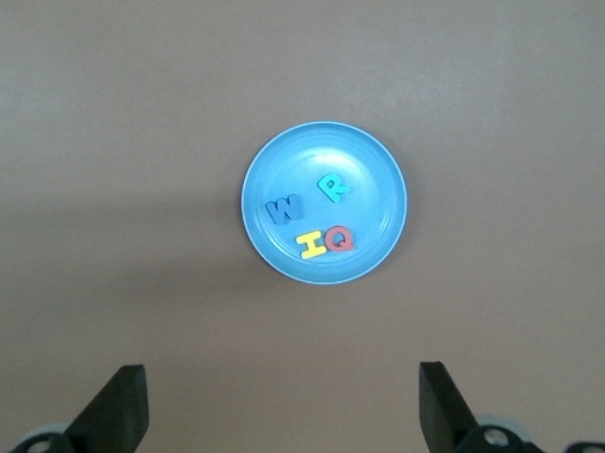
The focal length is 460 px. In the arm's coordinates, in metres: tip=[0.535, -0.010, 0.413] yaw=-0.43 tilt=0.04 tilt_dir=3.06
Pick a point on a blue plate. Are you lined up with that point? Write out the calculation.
Blue plate: pixel (324, 202)
Where the gripper would land: (315, 206)
Error right in the picture ≈ 0.010 m
Error up in the picture ≈ 0.004 m
Picture right, in the arm's axes = (cos(yaw), sin(yaw)) = (cos(-0.43), sin(-0.43)) = (0.909, -0.417)
Picture up, in the arm's axes = (-sin(yaw), cos(yaw)) = (0.417, 0.909)
Move = error right · picture right + error up · picture up = 0.010 · (0.909, -0.417) + 0.004 · (0.417, 0.909) = (0.011, -0.001) m
New position = tip + move = (0.535, -0.010) + (0.011, -0.001) = (0.546, -0.011) m
Length of the move = √(0.011² + (-0.001)²) = 0.011 m
Lined up (within 0.02 m)? 0.011 < 0.02, so yes
